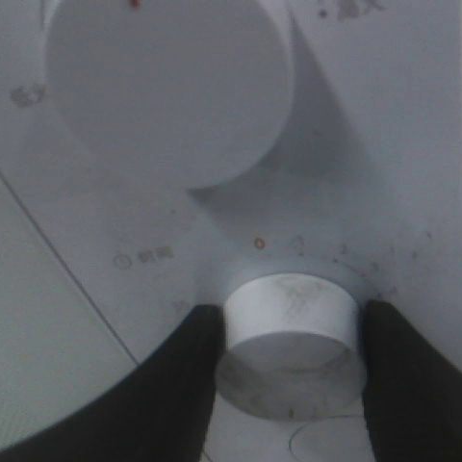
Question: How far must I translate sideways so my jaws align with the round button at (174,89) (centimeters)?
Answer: 1.8 cm to the left

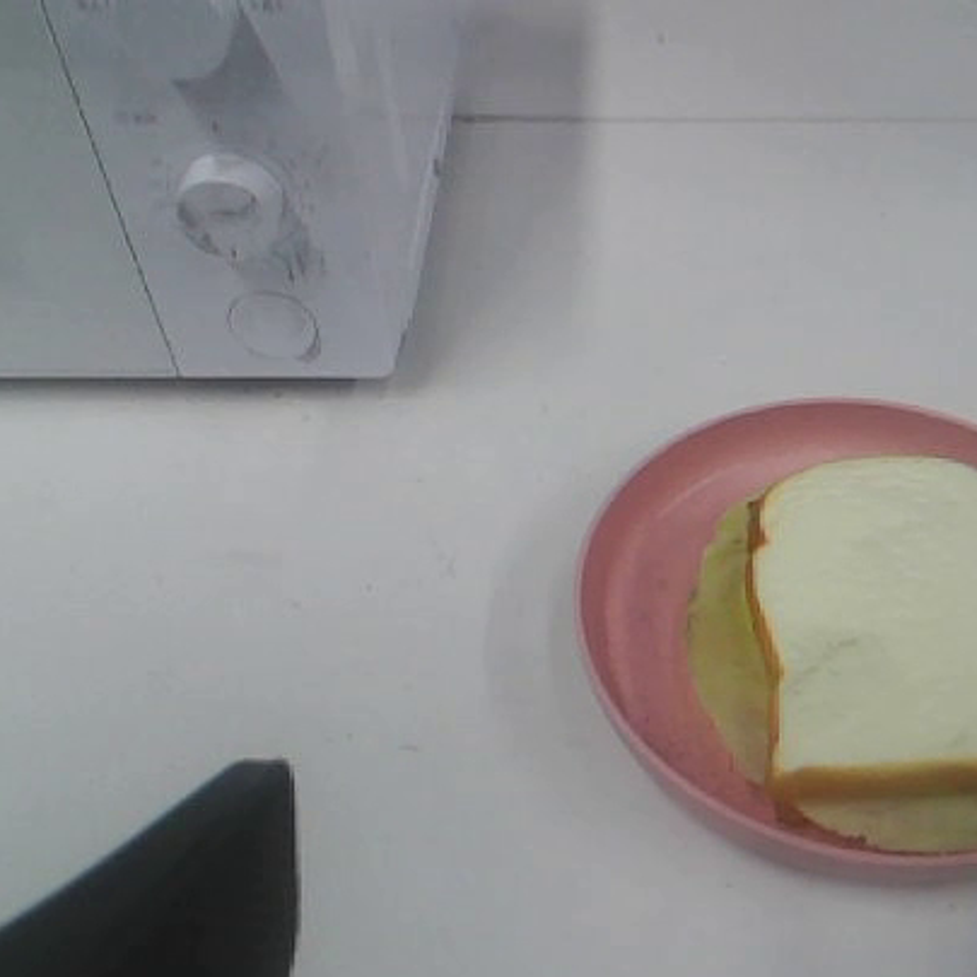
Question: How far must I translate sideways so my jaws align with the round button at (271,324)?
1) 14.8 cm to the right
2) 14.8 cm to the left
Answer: 2

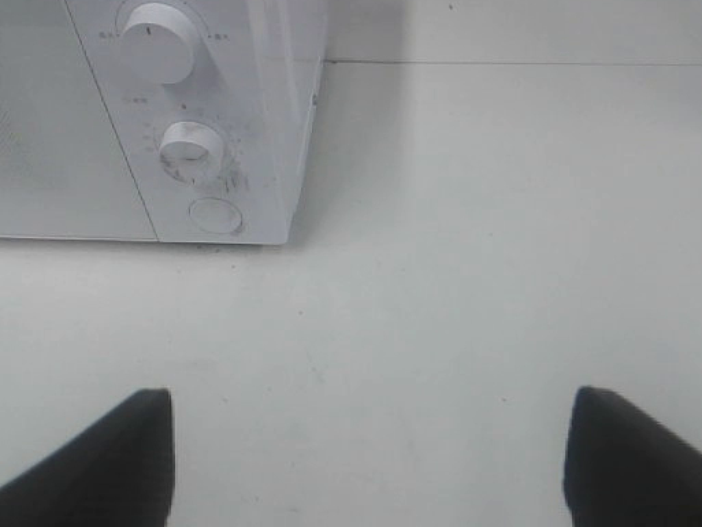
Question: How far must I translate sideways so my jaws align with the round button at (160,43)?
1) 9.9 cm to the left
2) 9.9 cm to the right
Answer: 1

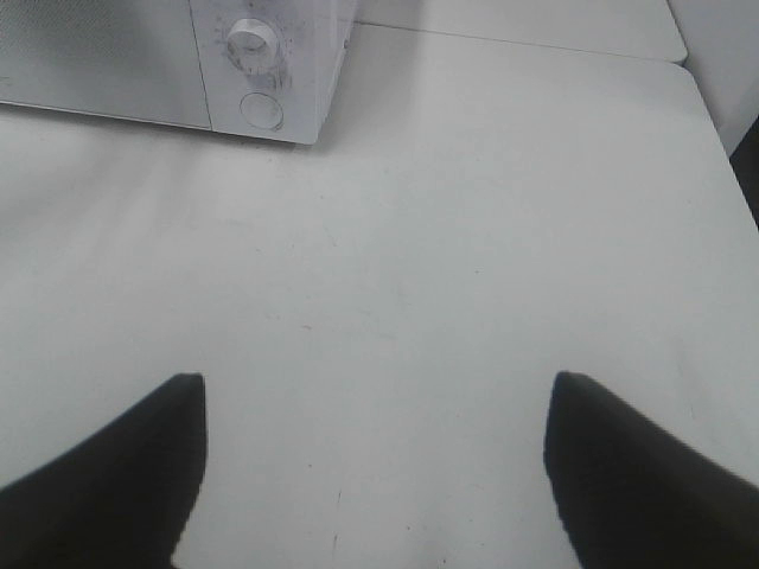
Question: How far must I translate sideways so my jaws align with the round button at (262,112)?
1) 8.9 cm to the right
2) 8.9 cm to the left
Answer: 2

